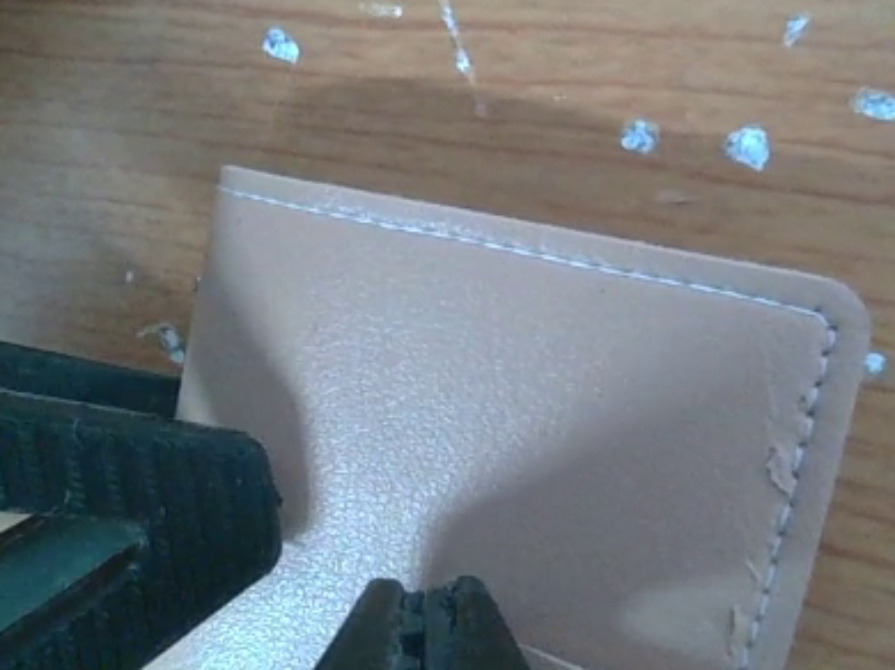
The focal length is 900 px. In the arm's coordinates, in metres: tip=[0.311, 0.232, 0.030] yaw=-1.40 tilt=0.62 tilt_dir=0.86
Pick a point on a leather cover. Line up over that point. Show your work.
Leather cover: pixel (590, 423)
Spot straight below the gripper: (502, 562)
Offset right in the picture ≈ 0.017 m
Offset up in the picture ≈ 0.021 m
Picture right, in the arm's axes = (cos(yaw), sin(yaw)) = (cos(-1.40), sin(-1.40)) = (0.170, -0.985)
Picture up, in the arm's axes = (-sin(yaw), cos(yaw)) = (0.985, 0.170)
Move = offset right * picture right + offset up * picture up = 0.017 * (0.170, -0.985) + 0.021 * (0.985, 0.170) = (0.024, -0.013) m
Goal = tip + move = (0.311, 0.232) + (0.024, -0.013) = (0.335, 0.219) m
Length of the move = sqrt(0.024^2 + (-0.013)^2) = 0.027 m
Already lined up (within 0.02 m)? 0.027 >= 0.02, so no
